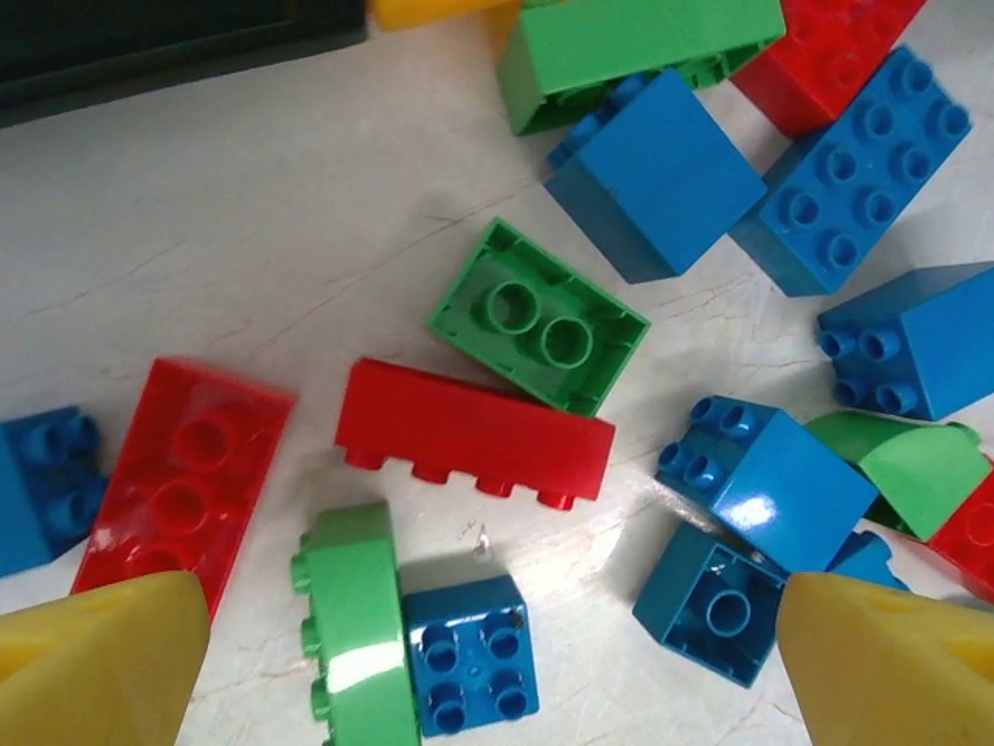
Q: Ignoring horizontal offset, is the small blue lego at <472, 653> down or up from the long red lego at <472, 435> in the frame?
A: Down
Q: Keeping the gripper fixed, which way in the image must the green curved lego at <359, 620> be moved to line up with it: left or right?
A: Right
Q: What vertical direction in the picture is the green curved lego at <359, 620> from the long red lego at <472, 435>, up or down?
A: Down
